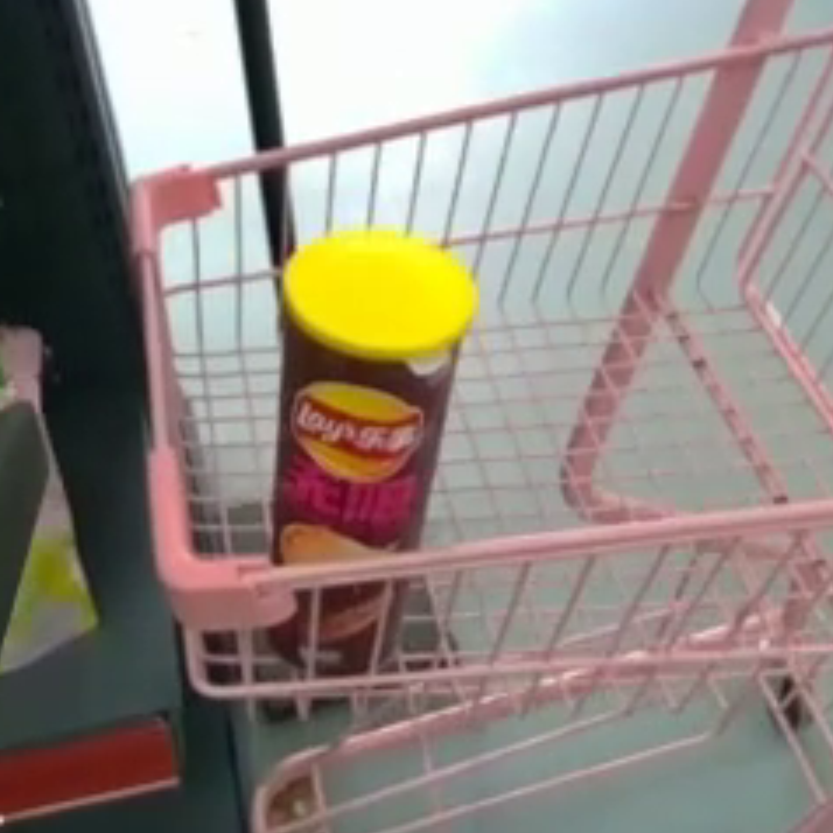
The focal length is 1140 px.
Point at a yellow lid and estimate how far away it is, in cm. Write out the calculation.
Location: (376, 288)
Edges: (285, 295), (474, 295)
Apparent size = 474 - 285 = 189 px
Physical size: about 6.7 cm
Distance from the camera = focal length * physical size / apparent size = 1140 * 6.7 / 189 = 40.4 cm
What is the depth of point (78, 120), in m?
0.69
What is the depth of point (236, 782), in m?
1.05
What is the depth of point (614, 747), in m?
1.16
